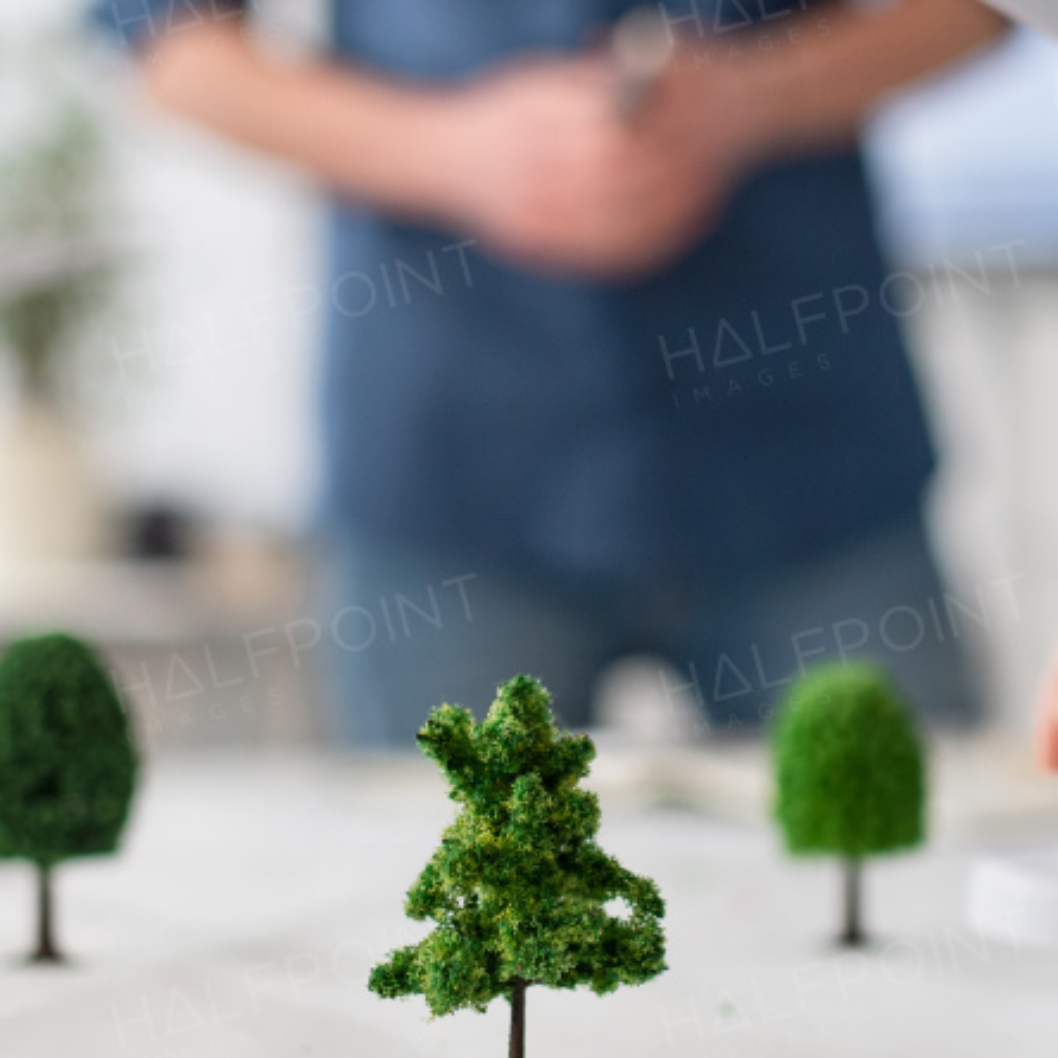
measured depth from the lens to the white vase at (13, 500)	79.4in
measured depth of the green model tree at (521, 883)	20.0in
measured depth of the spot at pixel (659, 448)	47.5in
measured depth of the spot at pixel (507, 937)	19.9in
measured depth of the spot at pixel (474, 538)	48.0in
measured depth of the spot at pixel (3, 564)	79.3in
